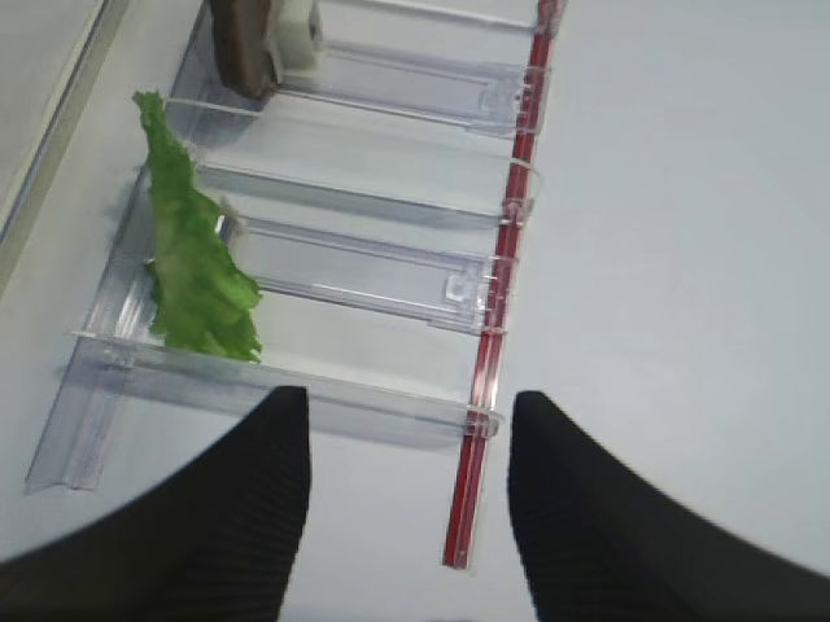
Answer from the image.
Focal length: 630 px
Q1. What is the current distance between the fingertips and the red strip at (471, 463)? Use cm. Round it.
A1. around 17 cm

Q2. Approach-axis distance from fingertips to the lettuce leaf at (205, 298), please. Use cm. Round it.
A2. around 12 cm

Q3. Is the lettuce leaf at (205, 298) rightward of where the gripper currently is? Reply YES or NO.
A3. NO

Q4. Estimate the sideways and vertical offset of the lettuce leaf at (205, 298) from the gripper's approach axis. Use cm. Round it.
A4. left: 8 cm, down: 2 cm

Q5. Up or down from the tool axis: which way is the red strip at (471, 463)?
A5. down

